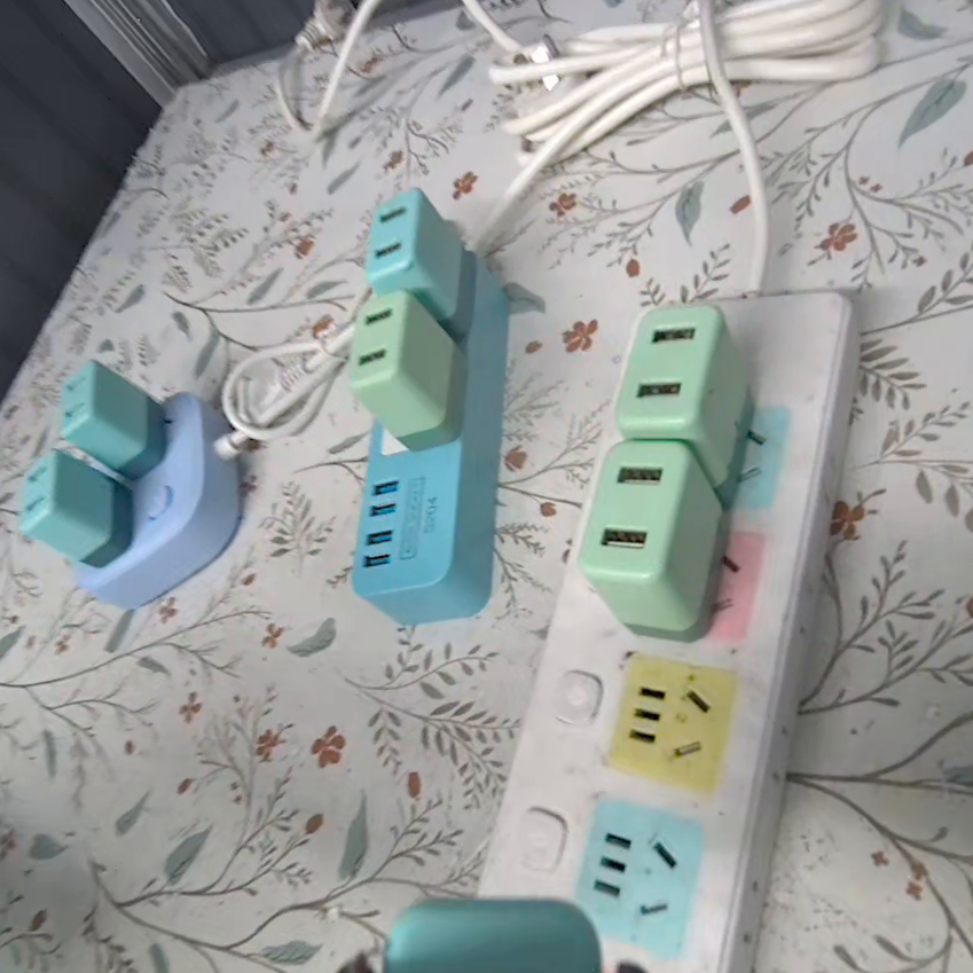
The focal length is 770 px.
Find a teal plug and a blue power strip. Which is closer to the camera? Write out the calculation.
Teal plug: pixel (75, 511), depth ~ 37.5 cm
Blue power strip: pixel (426, 516), depth ~ 30.7 cm
Depths: 30.7 < 37.5
Closer: blue power strip
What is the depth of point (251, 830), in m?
0.331
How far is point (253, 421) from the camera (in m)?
0.411
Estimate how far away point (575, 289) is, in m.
0.359
